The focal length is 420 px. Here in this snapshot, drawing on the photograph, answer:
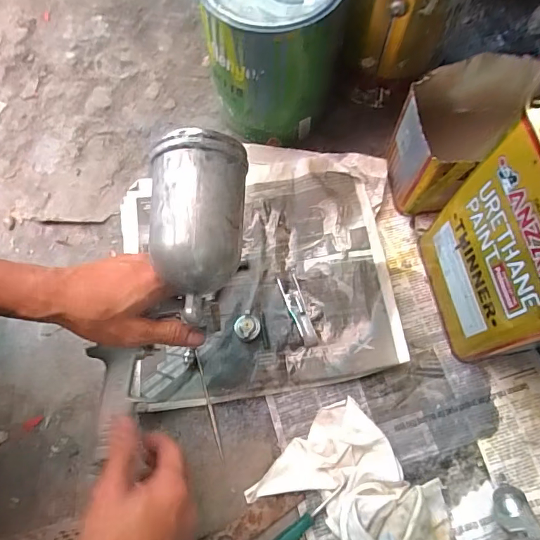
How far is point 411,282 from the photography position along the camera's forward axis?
1.763 ft

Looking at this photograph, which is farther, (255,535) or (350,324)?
(350,324)

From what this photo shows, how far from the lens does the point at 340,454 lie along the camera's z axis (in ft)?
1.472

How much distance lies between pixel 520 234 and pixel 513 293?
2.11 inches

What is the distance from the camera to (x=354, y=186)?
22.46 inches

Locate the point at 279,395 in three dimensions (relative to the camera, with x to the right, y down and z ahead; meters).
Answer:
(0.011, 0.145, 0.491)

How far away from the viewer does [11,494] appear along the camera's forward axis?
46.1cm

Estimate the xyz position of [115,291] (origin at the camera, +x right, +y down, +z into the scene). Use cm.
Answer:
(-12.0, 1.7, 32.8)

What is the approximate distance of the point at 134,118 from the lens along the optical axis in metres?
0.623

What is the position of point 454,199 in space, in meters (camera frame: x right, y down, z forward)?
(0.193, -0.073, 0.445)

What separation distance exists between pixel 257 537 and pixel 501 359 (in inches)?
13.54

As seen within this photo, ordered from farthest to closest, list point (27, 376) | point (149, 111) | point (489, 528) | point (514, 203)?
point (149, 111), point (27, 376), point (489, 528), point (514, 203)

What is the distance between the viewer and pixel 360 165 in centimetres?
56.0

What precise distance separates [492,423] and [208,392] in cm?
32.5

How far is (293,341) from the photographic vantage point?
20.20 inches

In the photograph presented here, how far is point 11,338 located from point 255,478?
1.116ft

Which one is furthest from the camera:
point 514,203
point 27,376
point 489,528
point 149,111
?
point 149,111

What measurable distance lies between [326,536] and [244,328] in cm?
23.5

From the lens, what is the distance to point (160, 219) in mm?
314

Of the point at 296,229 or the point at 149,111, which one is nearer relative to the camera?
the point at 296,229

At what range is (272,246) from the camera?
55.5 centimetres

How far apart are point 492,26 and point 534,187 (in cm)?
52.3

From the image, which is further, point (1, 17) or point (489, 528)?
point (1, 17)
